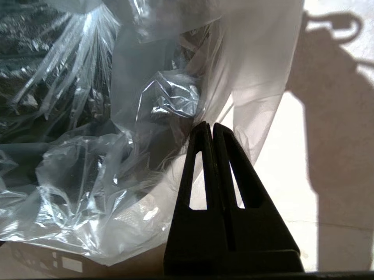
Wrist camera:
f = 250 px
(1) Between the surface at (317,89) and the surface at (338,63), how far is it? A rough figure will do.
Solution: About 41 millimetres.
(2) Could you work out the distance between the surface at (311,167) and the surface at (323,171)? A rough figure will do.
Solution: About 20 millimetres.
(3) In this picture, how far from the camera is the surface at (343,233)? A rough figure will do.
Solution: About 439 millimetres.
(4) How far off is the surface at (311,167) from whoever took this picture? A rough figure will do.
Solution: About 400 millimetres.
(5) Which one's further back, the surface at (323,171) or the surface at (317,89)?
Solution: The surface at (323,171).
(6) Quick one: depth of the surface at (330,158)? A rough figure will do.
Solution: About 383 millimetres.
(7) Estimate the distance from the camera to the surface at (338,63). A rough figure will do.
Solution: About 321 millimetres.
